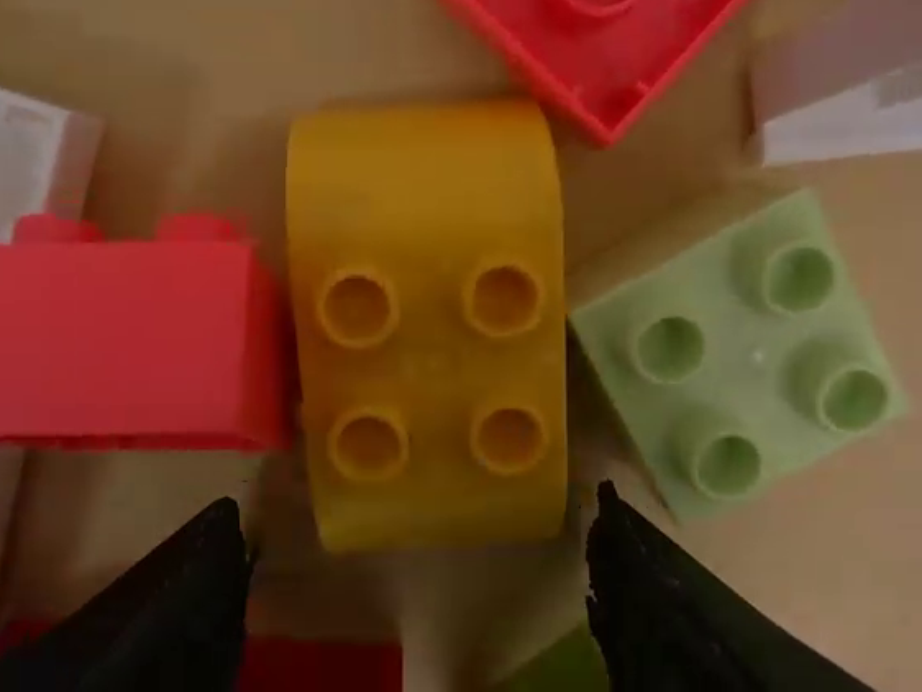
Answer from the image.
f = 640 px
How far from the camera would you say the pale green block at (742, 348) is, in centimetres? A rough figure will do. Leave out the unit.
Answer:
8
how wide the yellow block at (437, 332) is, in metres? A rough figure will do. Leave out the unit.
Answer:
0.03
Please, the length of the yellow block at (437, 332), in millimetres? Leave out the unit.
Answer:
57
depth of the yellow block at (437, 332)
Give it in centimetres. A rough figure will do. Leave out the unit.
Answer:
7
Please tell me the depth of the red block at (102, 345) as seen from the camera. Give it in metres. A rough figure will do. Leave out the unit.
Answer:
0.07
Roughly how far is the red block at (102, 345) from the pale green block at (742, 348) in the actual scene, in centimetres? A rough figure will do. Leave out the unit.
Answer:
7
